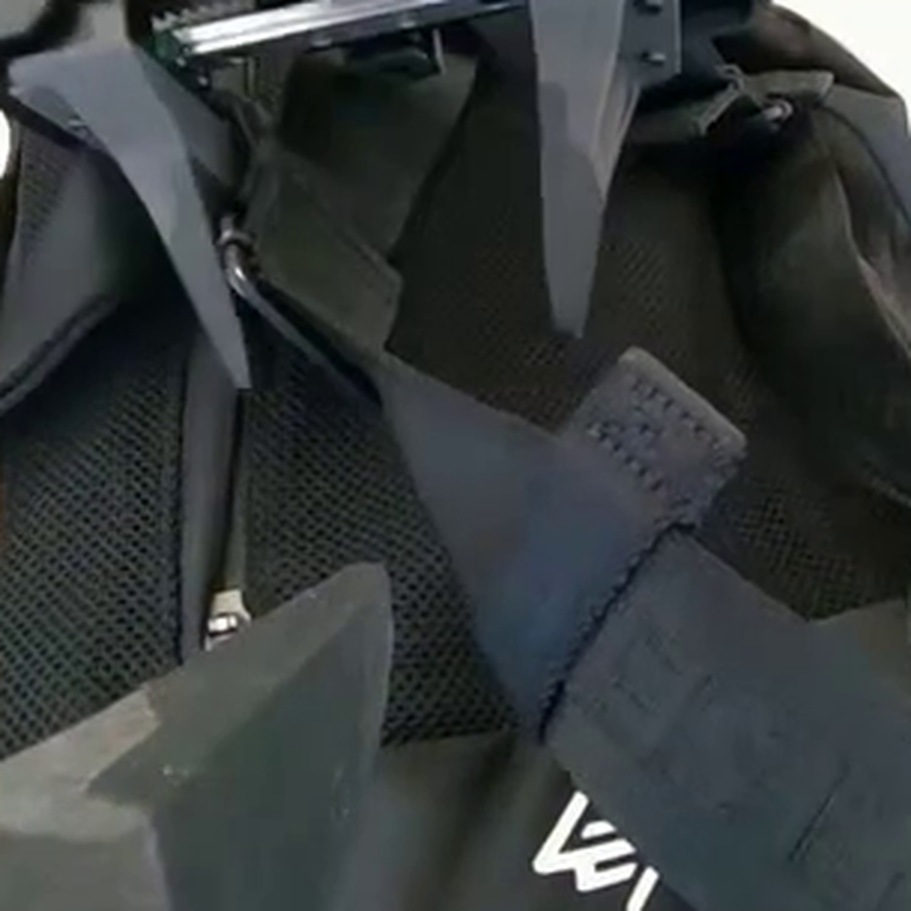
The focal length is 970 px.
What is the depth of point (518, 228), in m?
0.276
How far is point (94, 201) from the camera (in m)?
0.232
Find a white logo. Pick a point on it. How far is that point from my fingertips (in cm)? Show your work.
Where the fingertips would meet: at (660, 614), depth ≈ 10.9 cm
White logo: at (601, 864), depth ≈ 17.7 cm
Ahead = object depth - fingertip depth = 17.7 - 10.9 = 6.8 cm
Right of the fingertips ≈ -0.4 cm
Down from the fingertips ≈ 5.8 cm
Straight-line distance = √(ahead² + right² + down²) = √(6.8² + (-0.4)² + 5.8²) = 8.9 cm
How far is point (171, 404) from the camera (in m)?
0.225
